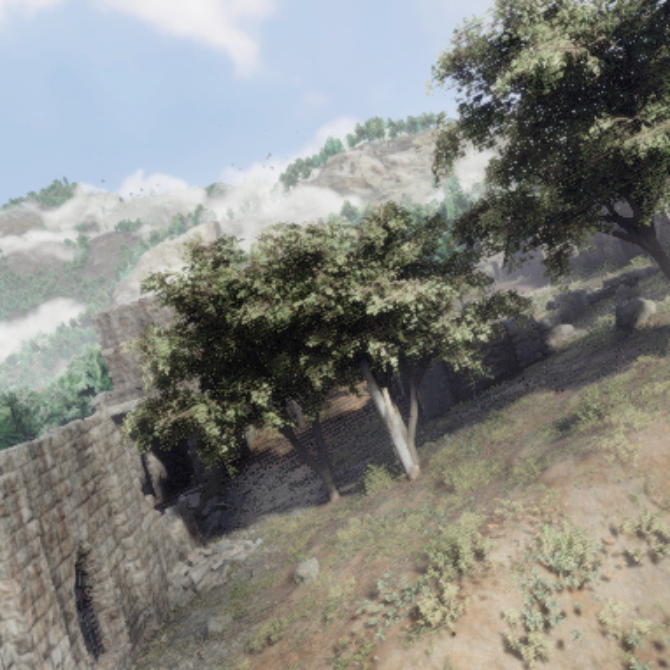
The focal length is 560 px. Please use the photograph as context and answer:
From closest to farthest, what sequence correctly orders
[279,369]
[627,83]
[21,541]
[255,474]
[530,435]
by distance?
[21,541], [627,83], [530,435], [279,369], [255,474]

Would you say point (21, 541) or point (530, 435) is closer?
point (21, 541)

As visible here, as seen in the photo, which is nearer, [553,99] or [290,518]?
[553,99]

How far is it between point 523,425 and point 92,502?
41.8ft

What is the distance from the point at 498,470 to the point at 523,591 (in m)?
4.77

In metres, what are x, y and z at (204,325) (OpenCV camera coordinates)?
(-4.11, -0.30, 17.84)

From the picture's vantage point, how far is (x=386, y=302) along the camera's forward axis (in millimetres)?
15468

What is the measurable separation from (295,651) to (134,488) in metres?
8.76

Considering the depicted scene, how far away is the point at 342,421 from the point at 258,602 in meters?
17.6

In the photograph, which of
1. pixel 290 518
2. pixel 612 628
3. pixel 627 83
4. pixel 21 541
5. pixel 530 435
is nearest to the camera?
pixel 612 628

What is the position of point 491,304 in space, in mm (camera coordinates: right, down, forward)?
(4662, -906, 16494)

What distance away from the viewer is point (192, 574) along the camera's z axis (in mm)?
18327

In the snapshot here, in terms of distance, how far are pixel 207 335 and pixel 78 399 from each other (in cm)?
3435

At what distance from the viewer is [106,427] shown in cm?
1719

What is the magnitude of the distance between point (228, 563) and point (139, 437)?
5112 mm

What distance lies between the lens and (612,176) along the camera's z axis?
50.0 feet

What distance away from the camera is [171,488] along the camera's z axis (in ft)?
103

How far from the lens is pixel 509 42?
14128mm

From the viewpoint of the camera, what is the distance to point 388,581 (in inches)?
483

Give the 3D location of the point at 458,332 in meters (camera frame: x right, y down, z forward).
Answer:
(3.79, -0.08, 17.07)

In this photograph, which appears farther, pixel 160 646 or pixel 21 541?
pixel 160 646

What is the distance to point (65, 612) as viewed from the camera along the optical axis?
42.8 feet

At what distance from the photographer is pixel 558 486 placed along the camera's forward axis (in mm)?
12592
